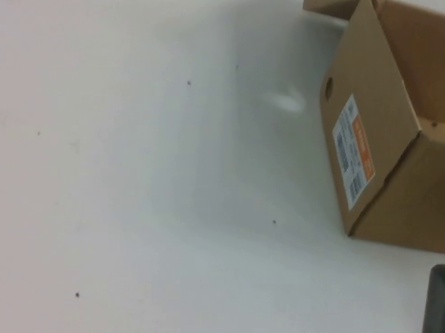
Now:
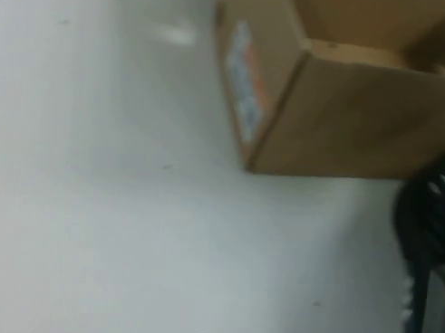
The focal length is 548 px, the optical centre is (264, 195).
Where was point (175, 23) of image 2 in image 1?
[287, 92]
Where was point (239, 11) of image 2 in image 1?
[352, 86]
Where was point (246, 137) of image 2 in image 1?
[351, 204]
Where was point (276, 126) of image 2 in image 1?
[381, 197]
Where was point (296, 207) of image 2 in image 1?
[390, 279]
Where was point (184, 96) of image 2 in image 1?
[290, 159]
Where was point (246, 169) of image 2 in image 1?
[346, 234]
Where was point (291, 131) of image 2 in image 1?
[394, 204]
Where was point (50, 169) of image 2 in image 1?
[167, 215]
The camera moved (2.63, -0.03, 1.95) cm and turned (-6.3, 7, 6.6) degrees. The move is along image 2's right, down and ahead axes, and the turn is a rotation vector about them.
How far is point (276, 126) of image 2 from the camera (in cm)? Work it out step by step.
Same point in image 1: (381, 197)
Lens distortion: small
Corrected for the turn = (381, 197) rotated by (6.3, -7, -6.6) degrees = (309, 128)
Parallax in x = 309 - 276 = 33 px
Pixels from centre = 309 - 264 = 45 px
Depth = (focal length * move right - pixels from centre * move ahead) / parallax = (548 * 2.63 - 45 * 1.95) / 33 = (1441.24 - 87.75) / 33 = 1353.49 / 33 = 41.0 cm
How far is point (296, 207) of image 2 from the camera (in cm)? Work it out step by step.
Same point in image 1: (390, 279)
Lens distortion: small
Corrected for the turn = (390, 279) rotated by (6.3, -7, -6.6) degrees = (325, 206)
Parallax in x = 325 - 296 = 29 px
Pixels from centre = 325 - 264 = 61 px
Depth = (focal length * move right - pixels from centre * move ahead) / parallax = (548 * 2.63 - 61 * 1.95) / 29 = (1441.24 - 118.95) / 29 = 1322.29 / 29 = 45.6 cm
